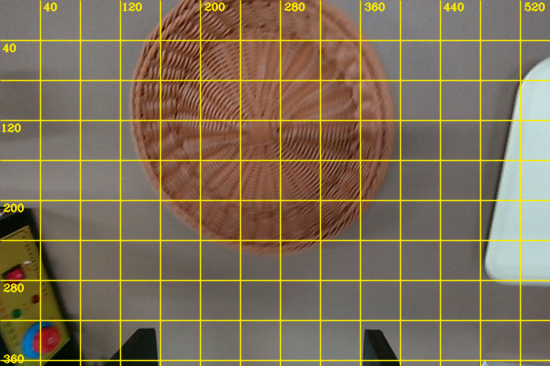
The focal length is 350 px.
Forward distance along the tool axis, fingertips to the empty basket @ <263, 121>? Roughly 27.9 cm.
